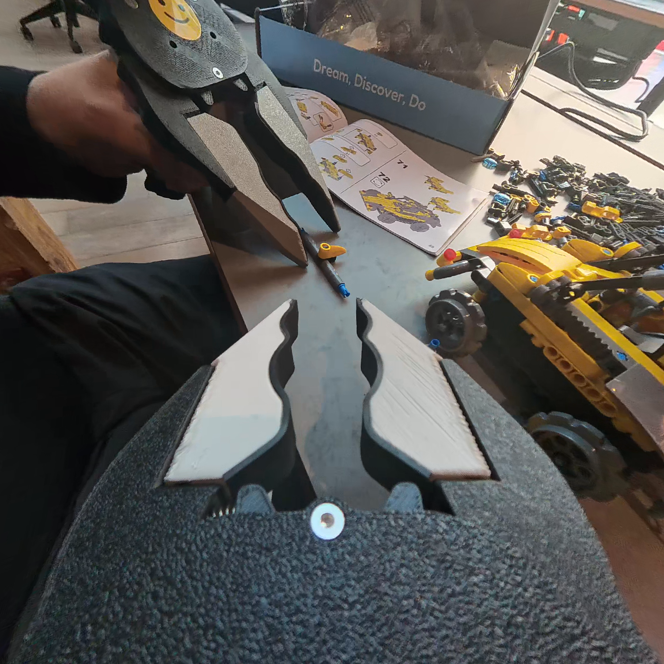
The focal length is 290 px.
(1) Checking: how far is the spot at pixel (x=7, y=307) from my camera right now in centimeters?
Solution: 24.3
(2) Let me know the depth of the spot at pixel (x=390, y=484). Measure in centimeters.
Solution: 7.3
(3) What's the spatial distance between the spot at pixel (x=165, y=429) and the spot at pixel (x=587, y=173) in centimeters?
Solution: 50.8
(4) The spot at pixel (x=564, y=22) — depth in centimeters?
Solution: 143.5
